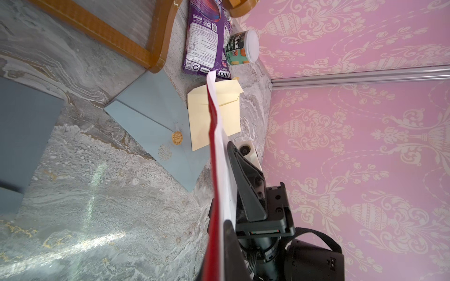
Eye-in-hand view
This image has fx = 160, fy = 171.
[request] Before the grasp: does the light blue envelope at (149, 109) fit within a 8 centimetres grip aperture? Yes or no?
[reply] no
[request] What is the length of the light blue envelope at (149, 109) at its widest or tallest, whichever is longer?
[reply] Looks like 21.6 centimetres.
